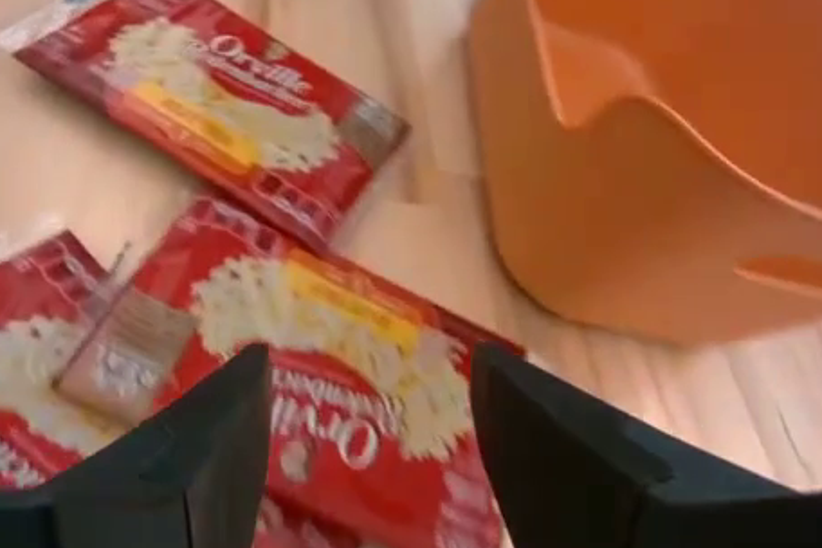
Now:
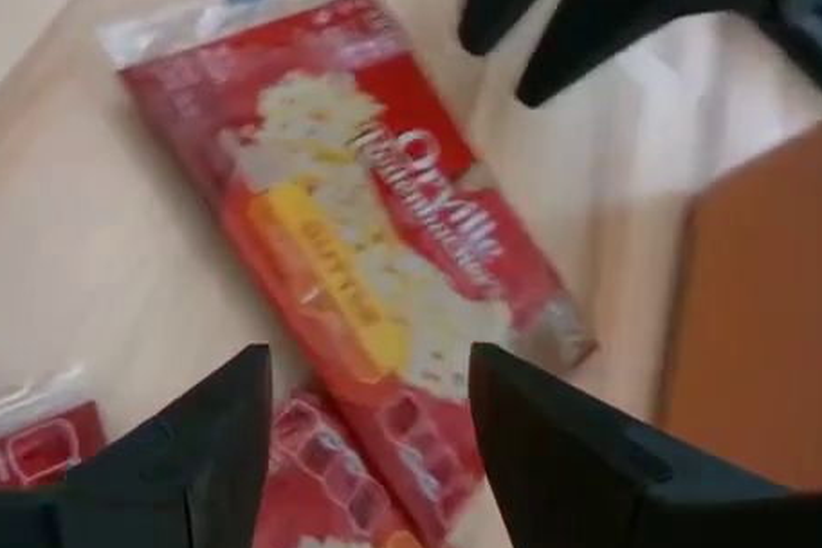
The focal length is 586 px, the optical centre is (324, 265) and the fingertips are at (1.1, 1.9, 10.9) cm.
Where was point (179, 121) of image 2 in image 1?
[62, 68]
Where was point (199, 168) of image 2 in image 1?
[84, 89]
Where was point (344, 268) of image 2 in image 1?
[199, 117]
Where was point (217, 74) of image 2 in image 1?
[76, 39]
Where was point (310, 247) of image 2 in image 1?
[171, 112]
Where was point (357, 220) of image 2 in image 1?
[198, 91]
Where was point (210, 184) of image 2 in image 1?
[94, 94]
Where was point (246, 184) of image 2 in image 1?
[116, 89]
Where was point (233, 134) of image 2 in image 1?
[98, 66]
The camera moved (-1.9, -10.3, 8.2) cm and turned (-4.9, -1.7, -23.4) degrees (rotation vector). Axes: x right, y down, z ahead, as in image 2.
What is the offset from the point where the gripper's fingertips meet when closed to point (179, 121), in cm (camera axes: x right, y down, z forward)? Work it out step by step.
Match in image 1: (62, 68)
Lens distortion: small
Without the rotation = (62, 68) rotated by (4.9, 1.7, 23.4) degrees = (184, -74)
Parallax in y = -74 - 121 = -195 px
Pixels from centre = -74 - 265 = -339 px
Depth = (focal length * move down - pixels from centre * move ahead) / parallax = (586 * (-10.3) - (-339) * 8.2) / (-195) = (-6035.8 - (-2779.8)) / (-195) = -3256 / (-195) = 16.7 cm
Right of the camera = (x - centre x) * depth / focal length = (179 - 324) * 16.7 / 586 = -4.1 cm
Down from the camera = (y - centre y) * depth / focal length = (121 - 265) * 16.7 / 586 = -4.1 cm
From the fingertips = (right, down, depth) - fingertips = (-4.1, -4.1, 16.7) - (1.1, 1.9, 10.9) = (-5.2, -6.0, 5.8) cm
Between the fingers? no
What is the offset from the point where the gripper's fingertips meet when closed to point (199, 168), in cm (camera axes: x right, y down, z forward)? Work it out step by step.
Match in image 1: (84, 89)
Lens distortion: small
Without the rotation = (84, 89) rotated by (4.9, 1.7, 23.4) degrees = (197, -45)
Parallax in y = -45 - 168 = -213 px
Pixels from centre = -45 - 265 = -310 px
Depth = (focal length * move down - pixels from centre * move ahead) / parallax = (586 * (-10.3) - (-310) * 8.2) / (-213) = (-6035.8 - (-2542)) / (-213) = -3493.8 / (-213) = 16.4 cm
Right of the camera = (x - centre x) * depth / focal length = (199 - 324) * 16.4 / 586 = -3.5 cm
Down from the camera = (y - centre y) * depth / focal length = (168 - 265) * 16.4 / 586 = -2.7 cm
From the fingertips = (right, down, depth) - fingertips = (-3.5, -2.7, 16.4) - (1.1, 1.9, 10.9) = (-4.6, -4.6, 5.5) cm
Between the fingers? no
